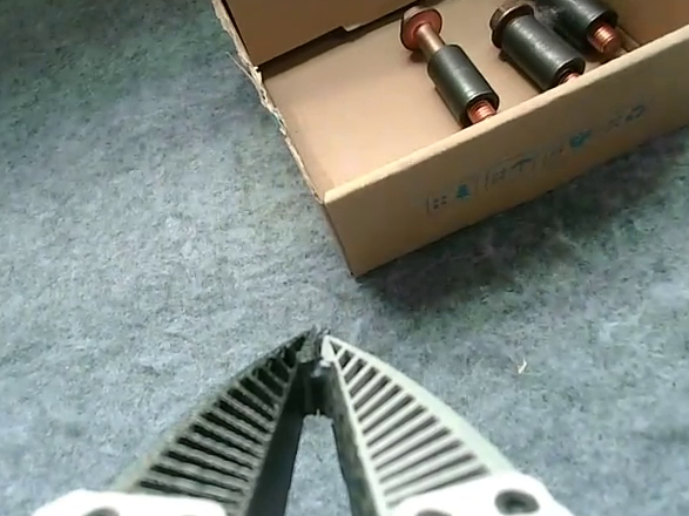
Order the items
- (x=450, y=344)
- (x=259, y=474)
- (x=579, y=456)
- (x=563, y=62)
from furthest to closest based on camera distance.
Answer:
1. (x=563, y=62)
2. (x=450, y=344)
3. (x=579, y=456)
4. (x=259, y=474)

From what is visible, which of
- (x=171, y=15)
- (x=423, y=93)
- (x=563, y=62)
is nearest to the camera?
(x=563, y=62)

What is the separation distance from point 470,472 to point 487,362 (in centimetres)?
10.0

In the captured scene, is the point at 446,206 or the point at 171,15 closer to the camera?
the point at 446,206

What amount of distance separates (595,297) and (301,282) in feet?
0.353

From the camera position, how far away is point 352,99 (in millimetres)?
251

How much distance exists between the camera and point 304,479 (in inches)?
6.84

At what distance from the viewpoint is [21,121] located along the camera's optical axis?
0.992 feet

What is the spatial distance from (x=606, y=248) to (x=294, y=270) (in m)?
0.117

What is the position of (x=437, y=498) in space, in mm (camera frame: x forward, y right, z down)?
(77, 13, 35)

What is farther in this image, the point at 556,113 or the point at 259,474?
the point at 556,113

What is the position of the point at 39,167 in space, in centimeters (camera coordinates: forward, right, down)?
(28.0, -16.0, -4.8)

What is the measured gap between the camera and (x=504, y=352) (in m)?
0.180

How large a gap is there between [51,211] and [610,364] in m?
0.254

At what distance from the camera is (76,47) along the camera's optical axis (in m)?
0.326

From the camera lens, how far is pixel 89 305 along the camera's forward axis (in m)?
0.229

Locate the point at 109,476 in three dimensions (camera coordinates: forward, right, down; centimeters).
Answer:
(18.9, -8.4, 7.8)

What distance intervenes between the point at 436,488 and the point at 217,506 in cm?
3.3

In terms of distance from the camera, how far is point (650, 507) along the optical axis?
15.0 cm

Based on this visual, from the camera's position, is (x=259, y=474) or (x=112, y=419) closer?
(x=259, y=474)

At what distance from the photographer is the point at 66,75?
0.314m

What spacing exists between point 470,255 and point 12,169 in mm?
244

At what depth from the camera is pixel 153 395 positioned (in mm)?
201
